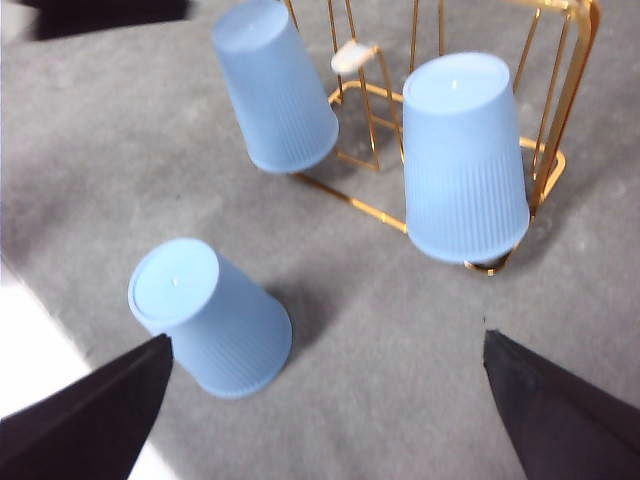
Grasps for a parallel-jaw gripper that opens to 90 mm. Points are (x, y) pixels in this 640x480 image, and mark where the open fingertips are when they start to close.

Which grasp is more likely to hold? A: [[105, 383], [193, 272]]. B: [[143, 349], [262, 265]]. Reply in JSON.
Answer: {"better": "B", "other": "finger_hits_object"}

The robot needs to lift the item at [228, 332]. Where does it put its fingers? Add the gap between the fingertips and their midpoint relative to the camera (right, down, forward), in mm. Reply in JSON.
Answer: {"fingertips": [[156, 360], [253, 259]], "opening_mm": 84, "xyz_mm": [-76, 43, 283]}

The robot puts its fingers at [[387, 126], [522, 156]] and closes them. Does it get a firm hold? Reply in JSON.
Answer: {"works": true}

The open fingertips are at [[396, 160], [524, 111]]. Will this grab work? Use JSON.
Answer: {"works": true}

